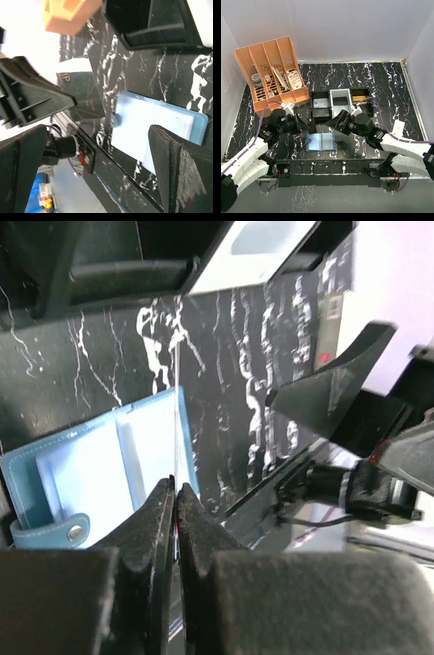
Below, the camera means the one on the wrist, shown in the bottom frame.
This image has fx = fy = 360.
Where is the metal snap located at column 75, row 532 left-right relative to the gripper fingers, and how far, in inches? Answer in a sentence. Measured sideways from the fingers, the position of the metal snap located at column 75, row 532 is 2.3 in left.
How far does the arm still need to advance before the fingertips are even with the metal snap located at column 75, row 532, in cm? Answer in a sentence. Only counting the approach direction, the metal snap located at column 75, row 532 is forward of the fingertip plane by 0.9 cm.
